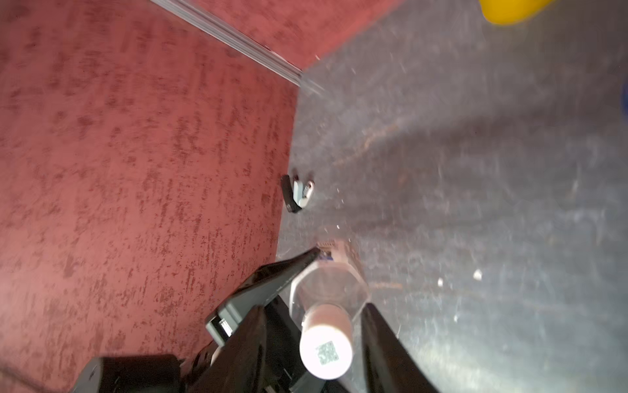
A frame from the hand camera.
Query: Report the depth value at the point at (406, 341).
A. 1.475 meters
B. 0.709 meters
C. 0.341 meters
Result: C
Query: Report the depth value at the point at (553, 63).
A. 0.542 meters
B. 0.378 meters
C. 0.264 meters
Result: C
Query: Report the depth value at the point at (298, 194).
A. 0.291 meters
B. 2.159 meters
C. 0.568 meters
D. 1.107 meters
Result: C
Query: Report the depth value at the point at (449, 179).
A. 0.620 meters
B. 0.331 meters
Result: B
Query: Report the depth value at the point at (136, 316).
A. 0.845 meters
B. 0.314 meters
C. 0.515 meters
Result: C
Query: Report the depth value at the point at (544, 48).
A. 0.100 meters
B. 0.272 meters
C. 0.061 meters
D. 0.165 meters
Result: B
